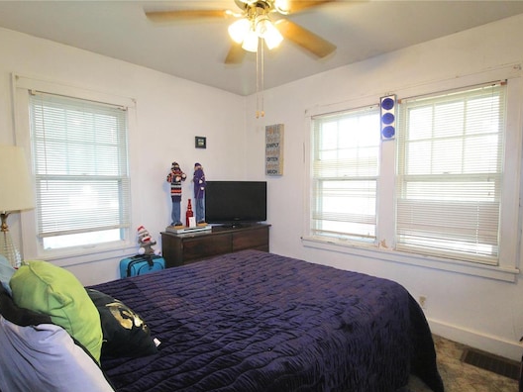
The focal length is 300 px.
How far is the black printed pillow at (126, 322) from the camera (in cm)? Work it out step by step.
Edges: (87, 289), (154, 353)
Physical span: about 37.7 cm
Apparent span = sqrt((154 - 87)^2 + (353 - 289)^2) = 93 px
Depth = focal length * physical span / apparent span = 300 * 37.7 / 93 = 121.6 cm
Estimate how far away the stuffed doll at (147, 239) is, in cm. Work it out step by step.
Edges: (138, 227), (154, 254)
Physical span: about 34.3 cm
Apparent span = sqrt((154 - 138)^2 + (254 - 227)^2) = 31 px
Depth = focal length * physical span / apparent span = 300 * 34.3 / 31 = 331.9 cm
